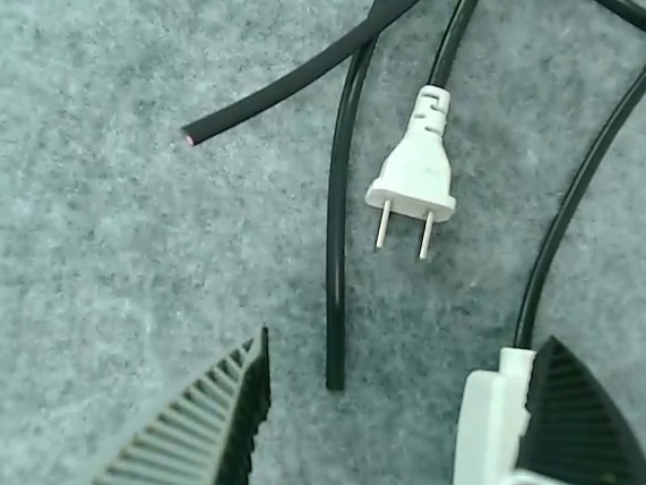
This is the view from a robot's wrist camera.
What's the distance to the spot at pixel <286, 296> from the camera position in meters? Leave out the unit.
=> 0.144
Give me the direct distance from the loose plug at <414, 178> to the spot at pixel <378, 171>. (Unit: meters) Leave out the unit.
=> 0.014
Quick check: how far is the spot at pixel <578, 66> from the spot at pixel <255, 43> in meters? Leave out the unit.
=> 0.093
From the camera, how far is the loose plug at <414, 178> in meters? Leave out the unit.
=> 0.136
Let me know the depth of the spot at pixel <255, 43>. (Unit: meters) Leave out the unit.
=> 0.143
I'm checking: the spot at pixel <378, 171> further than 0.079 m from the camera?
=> Yes
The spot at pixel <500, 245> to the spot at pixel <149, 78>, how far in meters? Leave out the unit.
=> 0.109
